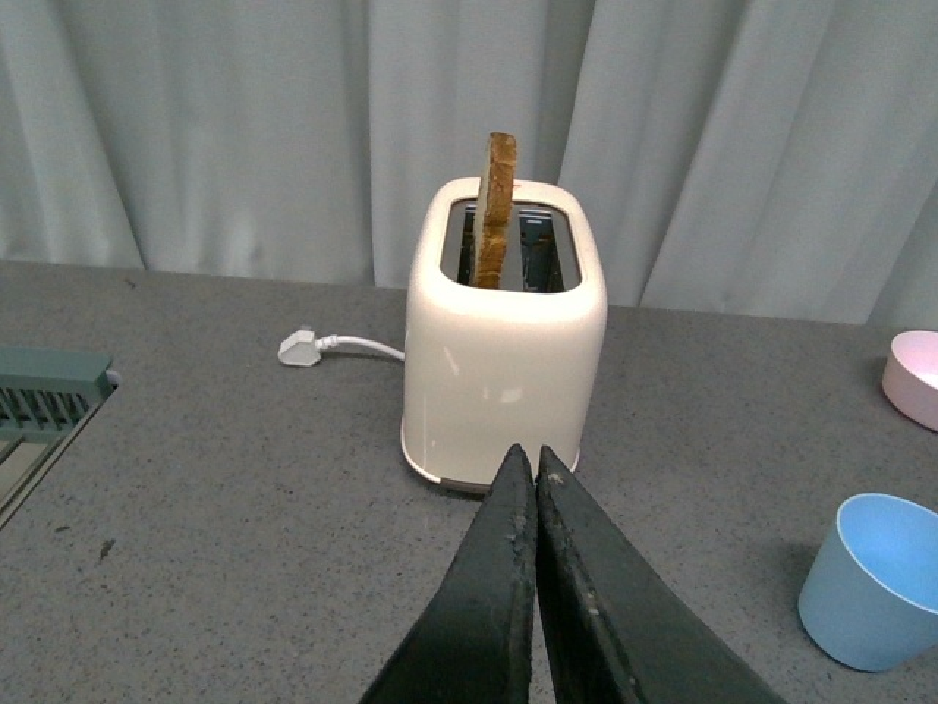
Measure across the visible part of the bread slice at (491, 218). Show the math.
Actual span ≈ 9.7 cm
Endpoints: (483, 288), (502, 134)
Span in pixels = sqrt((502 - 483)^2 + (288 - 134)^2) = 155 px
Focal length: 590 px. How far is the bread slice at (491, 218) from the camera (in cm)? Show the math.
Distance = focal length * actual span / span in pixels = 590 * 9.7 / 155 = 36.9 cm
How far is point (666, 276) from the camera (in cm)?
65.4
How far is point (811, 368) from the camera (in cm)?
60.3
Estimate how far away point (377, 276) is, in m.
0.679
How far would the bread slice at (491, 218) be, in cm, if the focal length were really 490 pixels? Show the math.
Distance = focal length * actual span / span in pixels = 490 * 9.7 / 155 = 30.7 cm
